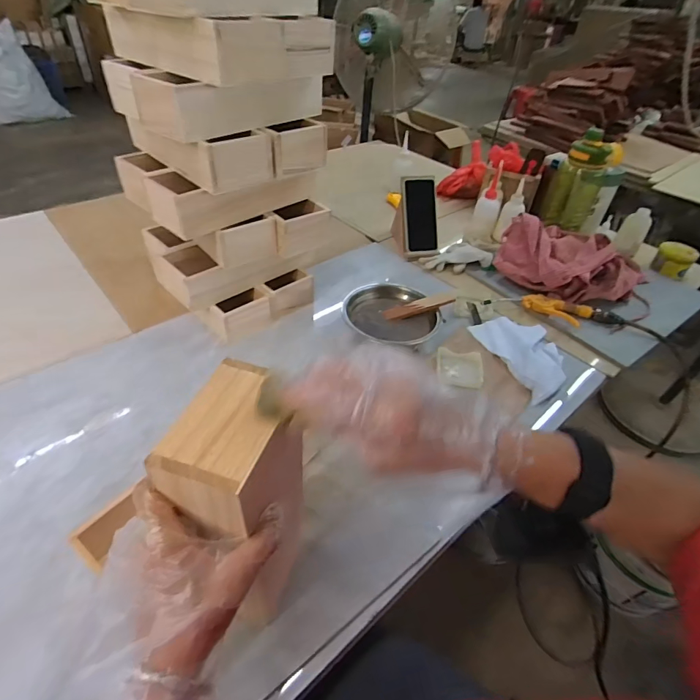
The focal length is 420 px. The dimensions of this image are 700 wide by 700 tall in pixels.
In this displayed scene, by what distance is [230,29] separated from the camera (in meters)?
0.488

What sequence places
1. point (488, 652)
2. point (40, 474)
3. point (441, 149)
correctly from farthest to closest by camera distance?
point (441, 149) > point (488, 652) > point (40, 474)

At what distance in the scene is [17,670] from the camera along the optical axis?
403 mm

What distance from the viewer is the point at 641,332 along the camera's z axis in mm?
816

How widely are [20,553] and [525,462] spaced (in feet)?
1.798

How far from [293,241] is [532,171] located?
0.781 metres

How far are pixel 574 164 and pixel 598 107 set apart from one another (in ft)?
3.472

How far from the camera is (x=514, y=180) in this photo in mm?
1138

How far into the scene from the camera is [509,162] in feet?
3.695

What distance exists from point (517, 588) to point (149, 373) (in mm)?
949

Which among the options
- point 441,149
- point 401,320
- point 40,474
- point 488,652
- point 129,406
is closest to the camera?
point 40,474

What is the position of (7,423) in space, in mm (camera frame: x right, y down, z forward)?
(-493, 106, 601)

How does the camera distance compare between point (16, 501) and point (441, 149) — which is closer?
point (16, 501)

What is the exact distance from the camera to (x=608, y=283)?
2.997 feet

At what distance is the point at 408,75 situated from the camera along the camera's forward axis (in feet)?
6.184

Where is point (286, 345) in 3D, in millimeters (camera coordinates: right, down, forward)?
(-126, -8, 833)

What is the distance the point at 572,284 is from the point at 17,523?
1005 mm

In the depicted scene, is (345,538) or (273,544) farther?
(345,538)

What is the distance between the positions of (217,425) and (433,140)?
2.520 metres

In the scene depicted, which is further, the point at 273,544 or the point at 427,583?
the point at 427,583

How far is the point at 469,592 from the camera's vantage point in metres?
1.041

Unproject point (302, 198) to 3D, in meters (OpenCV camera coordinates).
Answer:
(-0.084, -0.270, 0.744)

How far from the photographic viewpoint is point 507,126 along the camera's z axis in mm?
2062
